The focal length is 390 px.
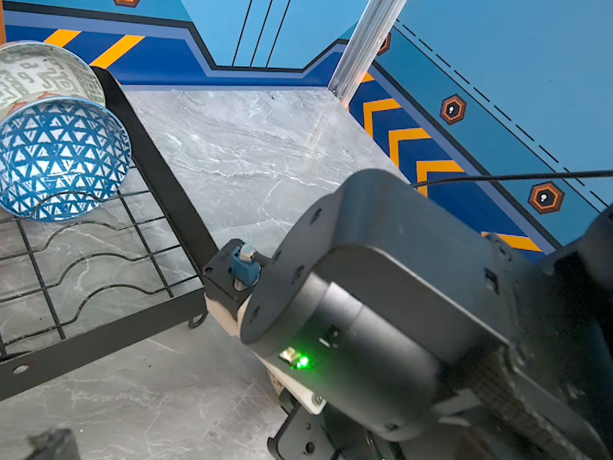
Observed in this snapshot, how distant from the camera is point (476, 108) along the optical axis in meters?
0.668

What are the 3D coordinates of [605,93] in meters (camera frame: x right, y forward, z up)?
(0.391, 0.553, 0.169)

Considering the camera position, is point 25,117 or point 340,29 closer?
point 25,117

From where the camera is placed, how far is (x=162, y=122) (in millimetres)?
510

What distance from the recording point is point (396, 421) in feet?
0.401

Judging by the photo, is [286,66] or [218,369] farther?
[286,66]

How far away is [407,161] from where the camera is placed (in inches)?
30.50

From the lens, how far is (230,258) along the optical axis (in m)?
0.227

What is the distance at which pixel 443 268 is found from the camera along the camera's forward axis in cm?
10.6

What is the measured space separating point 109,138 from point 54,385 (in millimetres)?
203

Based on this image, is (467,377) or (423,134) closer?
(467,377)

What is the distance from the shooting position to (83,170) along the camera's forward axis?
1.185ft

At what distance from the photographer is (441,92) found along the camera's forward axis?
0.703 m

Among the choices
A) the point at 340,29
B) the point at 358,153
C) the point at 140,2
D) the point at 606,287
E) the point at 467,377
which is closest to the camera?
the point at 467,377

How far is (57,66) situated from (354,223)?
0.373 meters

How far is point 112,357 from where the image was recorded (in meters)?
0.308

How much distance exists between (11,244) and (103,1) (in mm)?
318

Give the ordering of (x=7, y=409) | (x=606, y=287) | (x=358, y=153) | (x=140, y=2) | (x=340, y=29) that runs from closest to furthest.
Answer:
(x=606, y=287)
(x=7, y=409)
(x=140, y=2)
(x=358, y=153)
(x=340, y=29)

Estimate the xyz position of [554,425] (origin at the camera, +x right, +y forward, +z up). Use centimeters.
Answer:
(6.1, 10.3, -4.5)

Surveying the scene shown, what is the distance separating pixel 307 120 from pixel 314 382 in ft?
1.957

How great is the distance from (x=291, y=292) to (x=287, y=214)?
397 mm

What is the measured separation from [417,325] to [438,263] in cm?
1.7

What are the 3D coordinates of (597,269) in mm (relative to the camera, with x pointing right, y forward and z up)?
(95, 139, -12)
